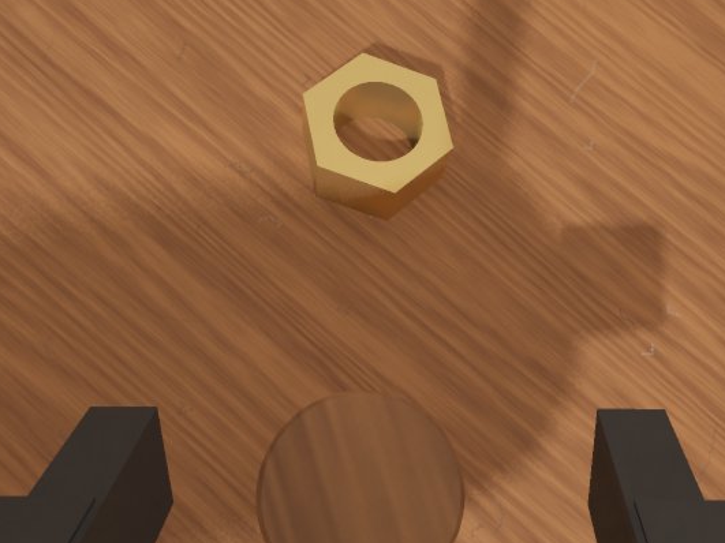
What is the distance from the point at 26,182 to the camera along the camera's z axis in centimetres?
19.8

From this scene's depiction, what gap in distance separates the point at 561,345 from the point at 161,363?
0.093 metres

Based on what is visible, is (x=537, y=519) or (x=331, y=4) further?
(x=331, y=4)

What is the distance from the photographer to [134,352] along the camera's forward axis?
187 millimetres

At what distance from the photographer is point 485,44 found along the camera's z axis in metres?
0.221

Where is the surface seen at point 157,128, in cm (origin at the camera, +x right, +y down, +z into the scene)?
(-5.0, -3.5, 20.5)

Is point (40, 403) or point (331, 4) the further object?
point (331, 4)

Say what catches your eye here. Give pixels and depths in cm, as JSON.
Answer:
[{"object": "nut", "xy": [391, 104], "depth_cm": 20.3}, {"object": "cylinder", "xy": [359, 497], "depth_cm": 15.4}]

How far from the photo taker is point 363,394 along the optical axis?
160 mm

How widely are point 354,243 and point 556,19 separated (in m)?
0.089

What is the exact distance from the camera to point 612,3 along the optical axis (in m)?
0.230

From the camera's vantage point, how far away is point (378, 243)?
7.87 inches

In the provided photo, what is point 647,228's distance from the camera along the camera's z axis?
207 mm

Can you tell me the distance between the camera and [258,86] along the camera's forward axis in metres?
0.211

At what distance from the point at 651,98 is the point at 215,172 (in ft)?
0.390

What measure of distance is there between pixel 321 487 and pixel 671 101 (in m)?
0.144

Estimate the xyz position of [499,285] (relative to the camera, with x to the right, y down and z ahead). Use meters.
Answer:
(0.034, 0.004, 0.199)
